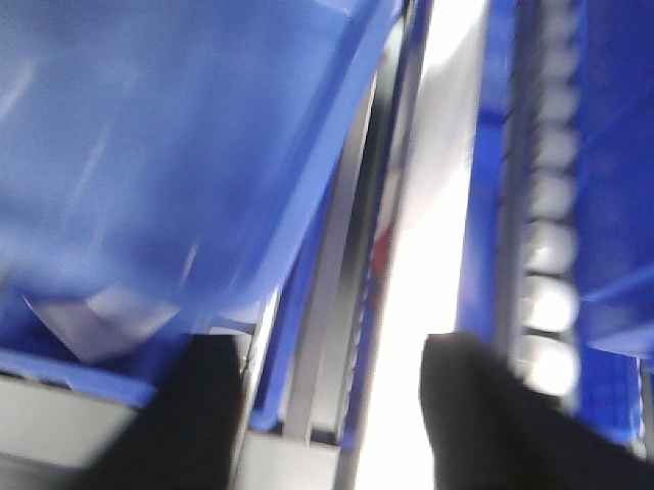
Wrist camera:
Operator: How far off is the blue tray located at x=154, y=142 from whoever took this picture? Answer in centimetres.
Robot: 30.3 cm
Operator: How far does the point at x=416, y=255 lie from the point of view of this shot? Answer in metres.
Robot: 0.274 m
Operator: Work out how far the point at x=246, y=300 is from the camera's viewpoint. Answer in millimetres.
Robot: 215 mm
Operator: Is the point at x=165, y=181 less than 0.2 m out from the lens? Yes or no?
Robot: no
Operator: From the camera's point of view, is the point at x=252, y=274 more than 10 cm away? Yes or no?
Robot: yes
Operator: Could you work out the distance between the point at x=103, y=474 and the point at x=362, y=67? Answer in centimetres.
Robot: 24.4 cm
